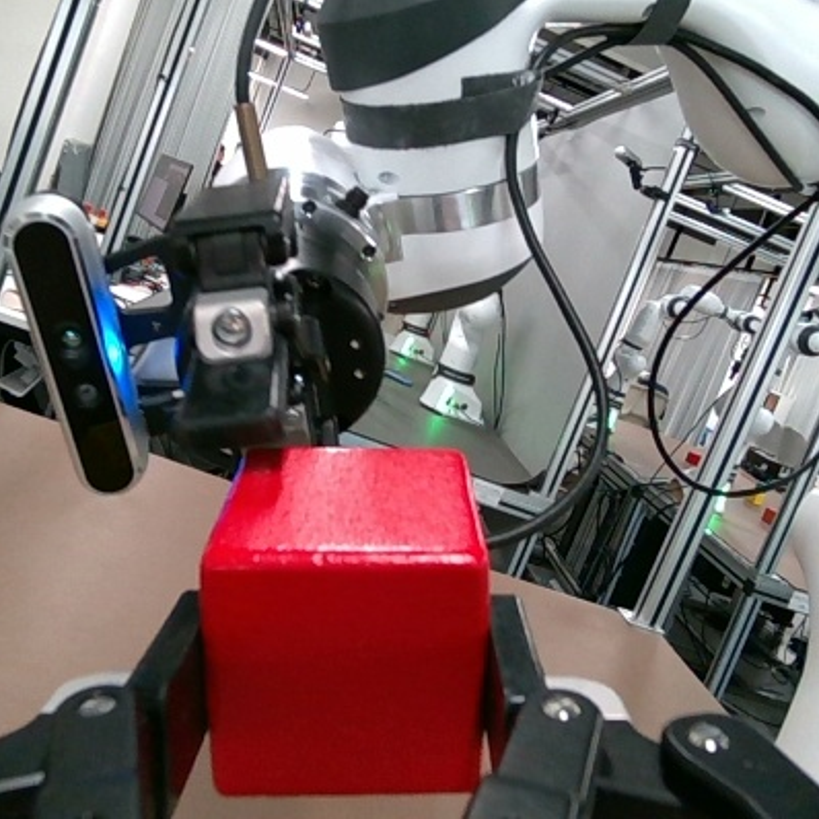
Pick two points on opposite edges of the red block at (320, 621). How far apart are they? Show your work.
Real span ~ 4.8 cm
Endpoints: (202, 621), (488, 621)
Span in the image = 488 - 202 = 286 px
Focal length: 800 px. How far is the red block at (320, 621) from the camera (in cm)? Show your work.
Depth = focal length * real span / span in the image = 800 * 4.8 / 286 = 13.4 cm
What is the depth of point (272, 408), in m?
0.17
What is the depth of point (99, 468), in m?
0.22
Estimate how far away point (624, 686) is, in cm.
108.4
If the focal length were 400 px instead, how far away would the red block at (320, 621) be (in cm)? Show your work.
Depth = focal length * real span / span in the image = 400 * 4.8 / 286 = 6.7 cm
